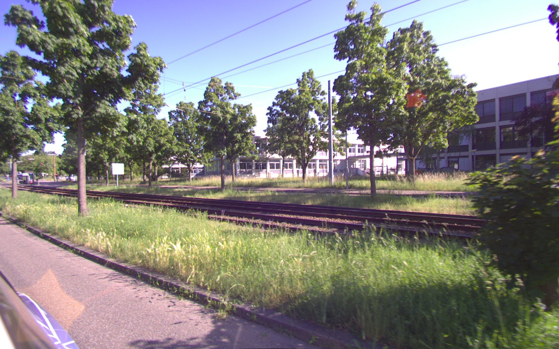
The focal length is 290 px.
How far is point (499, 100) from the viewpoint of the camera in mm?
42154

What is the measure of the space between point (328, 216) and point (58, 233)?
28.0 feet

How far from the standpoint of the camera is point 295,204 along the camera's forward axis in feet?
50.5

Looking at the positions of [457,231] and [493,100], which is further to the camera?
[493,100]

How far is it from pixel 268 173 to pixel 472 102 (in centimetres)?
4086

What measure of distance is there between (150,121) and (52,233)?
4864 millimetres

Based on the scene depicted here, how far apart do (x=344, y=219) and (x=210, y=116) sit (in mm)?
15778

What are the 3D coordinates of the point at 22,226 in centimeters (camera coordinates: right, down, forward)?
(-800, 163, 919)

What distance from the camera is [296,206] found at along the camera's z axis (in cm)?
1512

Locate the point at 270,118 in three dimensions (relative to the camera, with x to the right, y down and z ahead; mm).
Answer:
(-472, -5990, 32307)

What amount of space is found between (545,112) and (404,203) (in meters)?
32.0

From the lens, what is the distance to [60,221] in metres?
8.16

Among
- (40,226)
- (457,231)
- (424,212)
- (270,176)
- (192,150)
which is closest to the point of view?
(457,231)

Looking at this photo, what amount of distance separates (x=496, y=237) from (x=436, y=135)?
2431cm

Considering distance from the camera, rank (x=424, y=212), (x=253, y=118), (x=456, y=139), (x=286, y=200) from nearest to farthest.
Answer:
1. (x=424, y=212)
2. (x=286, y=200)
3. (x=253, y=118)
4. (x=456, y=139)

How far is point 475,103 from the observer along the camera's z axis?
75.2 ft

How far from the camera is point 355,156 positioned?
253 ft

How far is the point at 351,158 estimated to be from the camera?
7328 cm

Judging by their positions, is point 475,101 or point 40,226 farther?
point 475,101

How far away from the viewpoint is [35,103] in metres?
18.8

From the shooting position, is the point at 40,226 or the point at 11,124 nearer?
the point at 40,226

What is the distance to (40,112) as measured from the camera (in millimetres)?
17769

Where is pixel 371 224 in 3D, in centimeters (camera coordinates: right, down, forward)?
(310, 161, 935)
